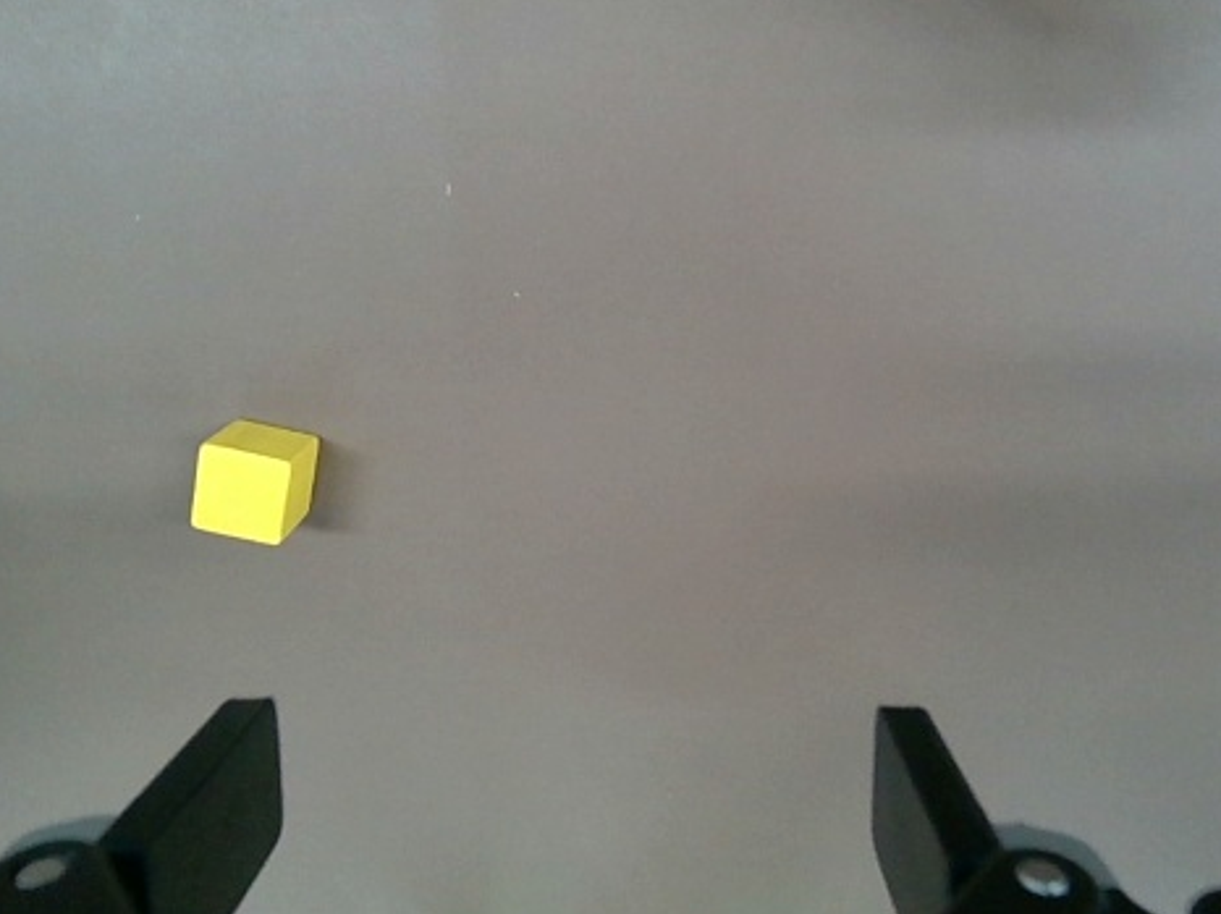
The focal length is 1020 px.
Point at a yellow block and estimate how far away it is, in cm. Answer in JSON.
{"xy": [255, 488], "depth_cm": 53.8}
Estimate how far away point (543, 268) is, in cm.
56.0
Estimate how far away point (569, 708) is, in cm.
62.2
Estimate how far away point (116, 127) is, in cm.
54.4
